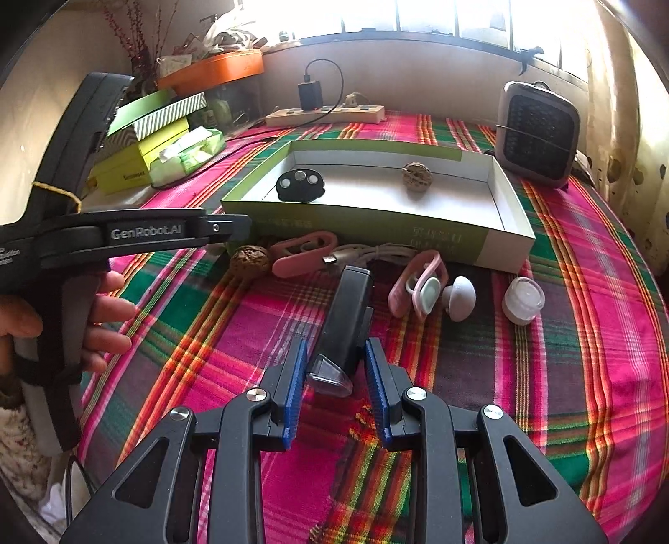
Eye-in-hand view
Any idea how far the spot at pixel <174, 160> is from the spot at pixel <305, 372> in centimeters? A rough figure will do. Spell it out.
thirty-nine centimetres
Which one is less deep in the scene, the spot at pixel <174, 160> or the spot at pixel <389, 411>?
the spot at pixel <389, 411>
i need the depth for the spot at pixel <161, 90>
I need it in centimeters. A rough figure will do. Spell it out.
thirty-six centimetres
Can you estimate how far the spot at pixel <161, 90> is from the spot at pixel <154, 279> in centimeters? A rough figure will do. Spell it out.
fifty-two centimetres
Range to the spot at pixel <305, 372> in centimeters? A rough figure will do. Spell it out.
ten centimetres
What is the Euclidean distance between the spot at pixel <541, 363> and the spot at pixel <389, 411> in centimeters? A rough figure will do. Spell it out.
twelve centimetres
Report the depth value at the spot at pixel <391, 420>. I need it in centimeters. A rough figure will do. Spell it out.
seven centimetres
